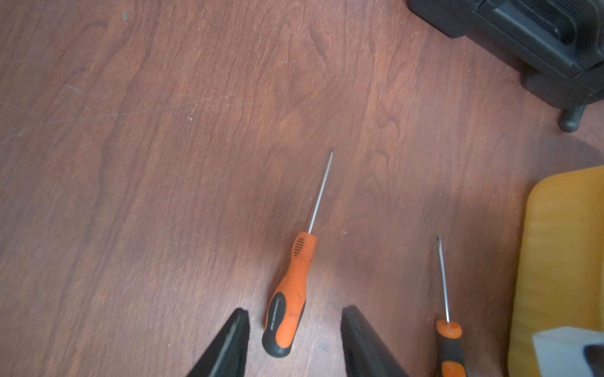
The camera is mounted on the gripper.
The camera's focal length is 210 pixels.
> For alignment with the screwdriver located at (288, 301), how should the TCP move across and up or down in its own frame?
left 0.6 centimetres; down 4.2 centimetres
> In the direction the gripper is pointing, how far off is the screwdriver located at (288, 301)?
around 3.8 centimetres
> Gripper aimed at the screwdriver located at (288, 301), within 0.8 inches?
no
